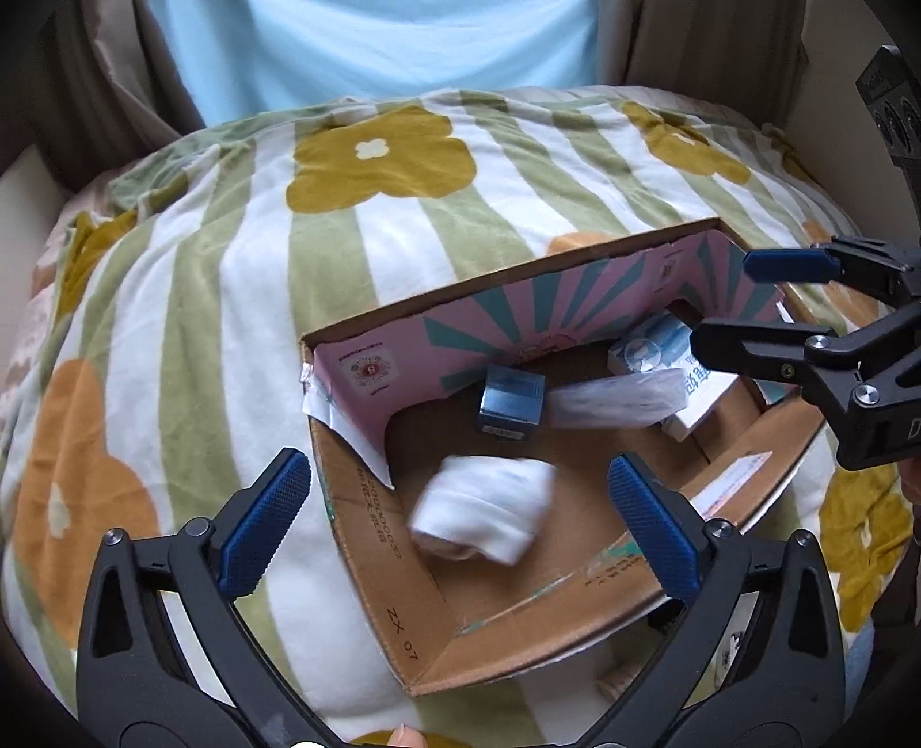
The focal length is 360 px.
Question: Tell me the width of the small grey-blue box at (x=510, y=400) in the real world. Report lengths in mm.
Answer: 38mm.

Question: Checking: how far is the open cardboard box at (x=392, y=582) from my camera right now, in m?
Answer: 0.128m.

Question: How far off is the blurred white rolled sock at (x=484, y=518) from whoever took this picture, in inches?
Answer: 6.8in.

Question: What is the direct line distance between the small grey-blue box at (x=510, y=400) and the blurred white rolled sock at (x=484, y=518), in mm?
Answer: 73mm.

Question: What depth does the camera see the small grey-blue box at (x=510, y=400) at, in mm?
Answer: 213mm.

